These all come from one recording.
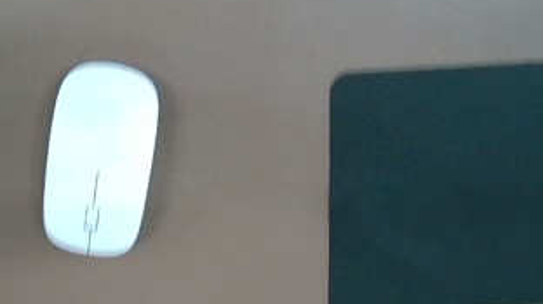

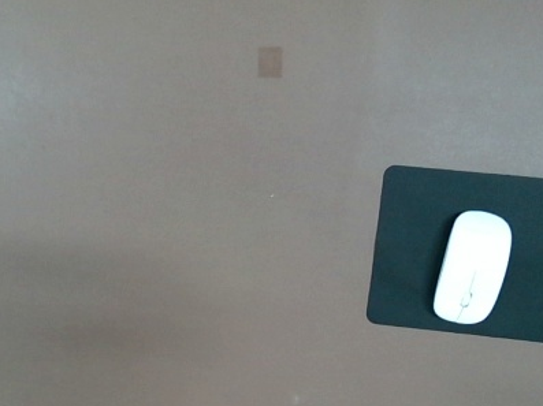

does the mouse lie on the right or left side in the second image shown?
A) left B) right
B
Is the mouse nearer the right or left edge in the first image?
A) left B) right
A
